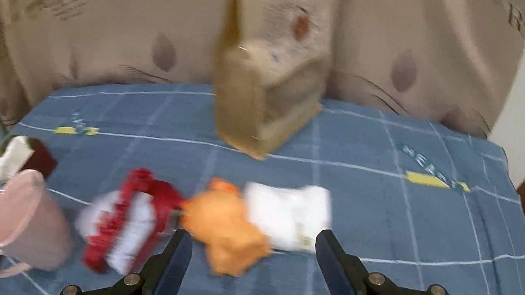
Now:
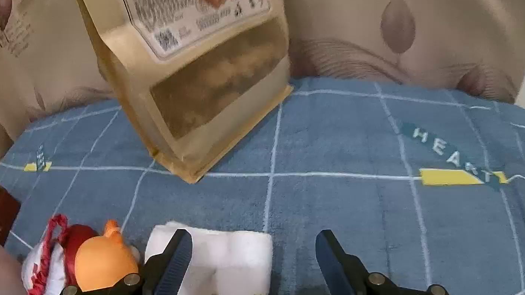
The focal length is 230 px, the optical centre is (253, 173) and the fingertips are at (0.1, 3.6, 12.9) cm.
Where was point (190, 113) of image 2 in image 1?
[272, 110]
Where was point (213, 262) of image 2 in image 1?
[296, 204]
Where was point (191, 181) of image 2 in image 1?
[259, 158]
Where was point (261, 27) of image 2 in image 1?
[318, 60]
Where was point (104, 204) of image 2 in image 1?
[174, 167]
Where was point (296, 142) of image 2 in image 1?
[328, 142]
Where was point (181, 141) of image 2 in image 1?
[266, 128]
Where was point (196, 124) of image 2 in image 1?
[273, 118]
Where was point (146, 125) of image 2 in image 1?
[233, 112]
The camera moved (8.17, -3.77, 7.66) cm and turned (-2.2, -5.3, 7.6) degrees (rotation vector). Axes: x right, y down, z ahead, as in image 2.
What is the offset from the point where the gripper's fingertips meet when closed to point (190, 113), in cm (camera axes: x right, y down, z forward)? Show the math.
Match in image 1: (272, 110)
Lens distortion: small
Without the rotation = (272, 110) rotated by (2.2, 5.3, -7.6) degrees = (285, 96)
Disparity in x = 285 - 190 = 95 px
Pixels from centre = 285 - 253 = 32 px
Depth = (focal length * move right - pixels from centre * move ahead) / disparity = (230 * 8.17 - 32 * 7.66) / 95 = (1879.1 - 245.12) / 95 = 1633.98 / 95 = 17.2 cm
Right of the camera ≈ -5.0 cm
Down from the camera ≈ -4.8 cm
From the fingertips = (right, down, depth) - fingertips = (-5.0, -4.8, 17.2) - (0.1, 3.6, 12.9) = (-5.1, -8.4, 4.3) cm
Between the fingers? no
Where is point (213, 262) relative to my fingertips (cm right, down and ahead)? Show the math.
Match in image 1: (296, 204)
Lens distortion: small
Without the rotation = (296, 204) rotated by (2.2, 5.3, -7.6) degrees = (321, 188)
Disparity in x = 321 - 213 = 108 px
Pixels from centre = 321 - 253 = 68 px
Depth = (focal length * move right - pixels from centre * move ahead) / disparity = (230 * 8.17 - 68 * 7.66) / 108 = (1879.1 - 520.88) / 108 = 1358.22 / 108 = 12.6 cm
Right of the camera ≈ -2.4 cm
Down from the camera ≈ 5.2 cm
From the fingertips = (right, down, depth) - fingertips = (-2.4, 5.2, 12.6) - (0.1, 3.6, 12.9) = (-2.5, 1.6, -0.3) cm
Between the fingers? maybe
